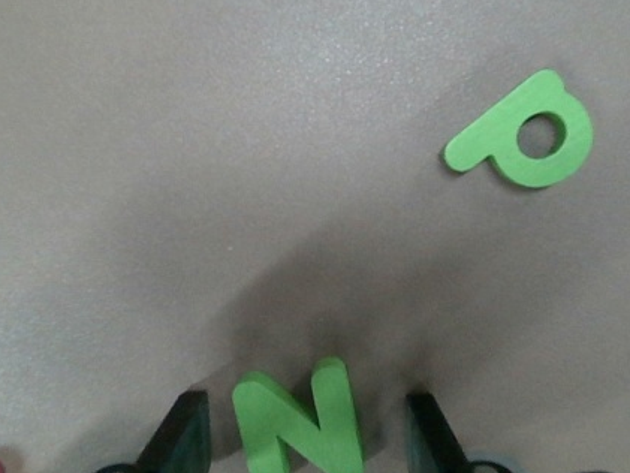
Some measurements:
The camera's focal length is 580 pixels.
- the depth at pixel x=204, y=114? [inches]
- Approximately 5.6 inches.
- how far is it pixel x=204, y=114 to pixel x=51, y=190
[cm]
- Approximately 4.4 centimeters.
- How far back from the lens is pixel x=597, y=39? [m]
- Depth: 0.132 meters.
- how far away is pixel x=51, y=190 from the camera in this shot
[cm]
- The camera is 15.0 centimeters from pixel x=51, y=190.
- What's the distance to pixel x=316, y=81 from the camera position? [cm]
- It's about 14.0 centimeters away.
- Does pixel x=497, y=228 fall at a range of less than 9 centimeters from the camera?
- nope
